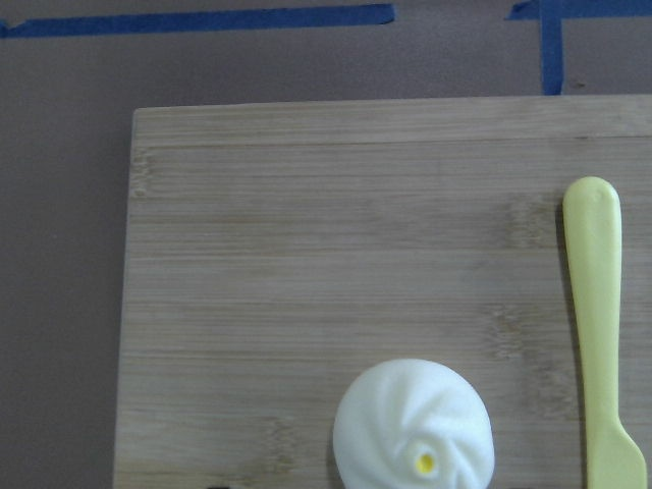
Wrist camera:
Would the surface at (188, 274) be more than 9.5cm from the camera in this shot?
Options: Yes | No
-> Yes
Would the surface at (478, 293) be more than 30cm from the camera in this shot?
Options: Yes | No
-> No
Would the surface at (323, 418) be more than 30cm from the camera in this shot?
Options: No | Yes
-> No
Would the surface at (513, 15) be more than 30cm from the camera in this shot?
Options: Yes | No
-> No
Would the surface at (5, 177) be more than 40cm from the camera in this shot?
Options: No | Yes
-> No
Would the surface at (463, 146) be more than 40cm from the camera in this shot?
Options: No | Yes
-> No
